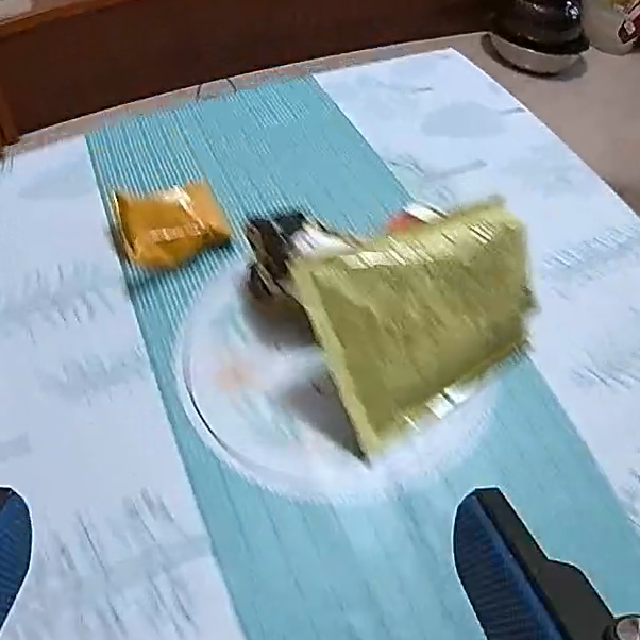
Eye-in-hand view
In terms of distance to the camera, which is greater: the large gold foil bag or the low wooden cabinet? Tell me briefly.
Looks like the low wooden cabinet.
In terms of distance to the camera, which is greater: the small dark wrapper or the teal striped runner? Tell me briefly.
Looks like the small dark wrapper.
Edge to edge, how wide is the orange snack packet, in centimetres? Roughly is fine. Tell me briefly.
8 cm wide.
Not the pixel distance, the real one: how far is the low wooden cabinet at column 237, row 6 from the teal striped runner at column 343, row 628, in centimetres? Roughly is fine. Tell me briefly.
About 160 cm, straight-line.
